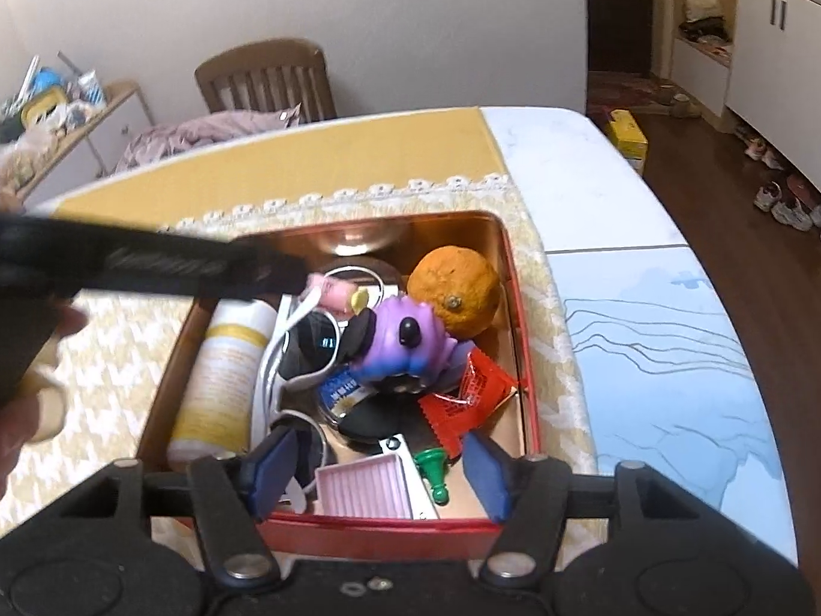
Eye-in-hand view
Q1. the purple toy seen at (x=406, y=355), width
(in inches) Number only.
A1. 1.6

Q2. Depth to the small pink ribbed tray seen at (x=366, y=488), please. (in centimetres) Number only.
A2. 20.7

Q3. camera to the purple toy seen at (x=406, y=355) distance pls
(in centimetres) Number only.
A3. 19.9

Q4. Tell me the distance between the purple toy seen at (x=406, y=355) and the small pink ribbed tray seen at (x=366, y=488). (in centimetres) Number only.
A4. 6.8

